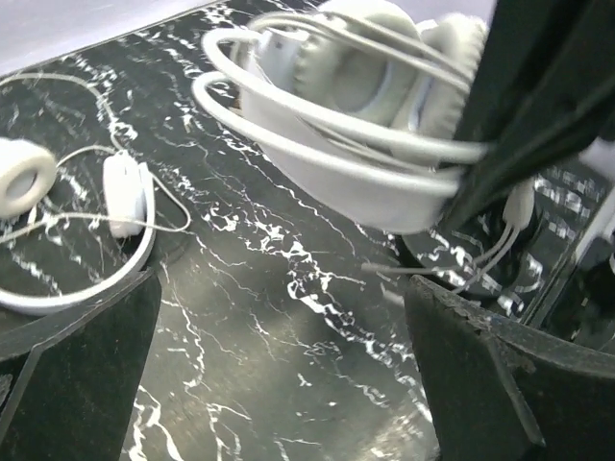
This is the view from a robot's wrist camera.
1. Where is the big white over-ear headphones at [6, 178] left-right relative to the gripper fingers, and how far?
left 276 mm
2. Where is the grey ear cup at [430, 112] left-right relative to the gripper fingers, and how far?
right 71 mm
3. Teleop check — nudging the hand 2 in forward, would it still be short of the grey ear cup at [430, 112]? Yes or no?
yes
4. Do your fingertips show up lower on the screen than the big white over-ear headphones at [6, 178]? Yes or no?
yes
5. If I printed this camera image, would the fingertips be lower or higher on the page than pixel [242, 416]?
higher
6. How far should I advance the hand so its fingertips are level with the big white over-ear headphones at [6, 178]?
223 mm
